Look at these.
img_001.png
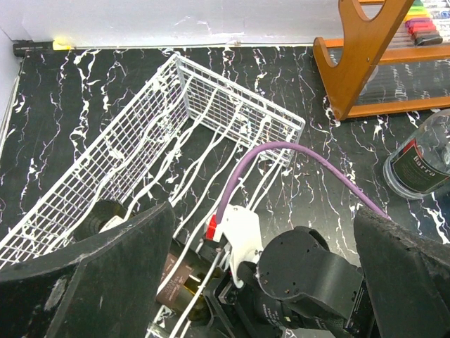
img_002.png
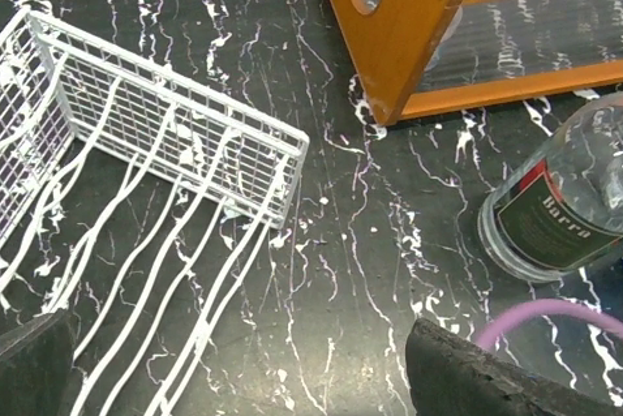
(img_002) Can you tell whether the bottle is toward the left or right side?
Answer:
Right.
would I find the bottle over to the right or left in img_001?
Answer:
Right.
